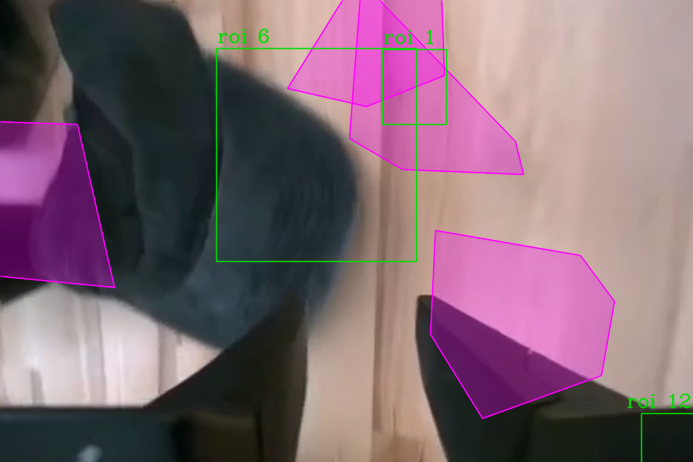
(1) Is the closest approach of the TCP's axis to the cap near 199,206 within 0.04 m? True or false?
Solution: false
